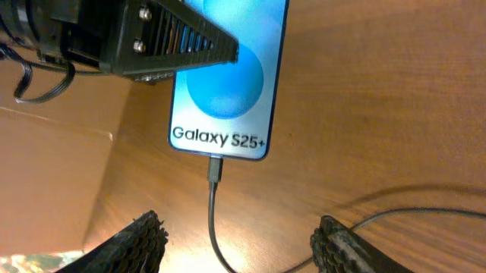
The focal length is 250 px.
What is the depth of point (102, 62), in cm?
15.5
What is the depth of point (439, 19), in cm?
27.0
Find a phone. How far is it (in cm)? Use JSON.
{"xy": [225, 93], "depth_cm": 17.4}
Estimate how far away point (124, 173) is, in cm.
72.3
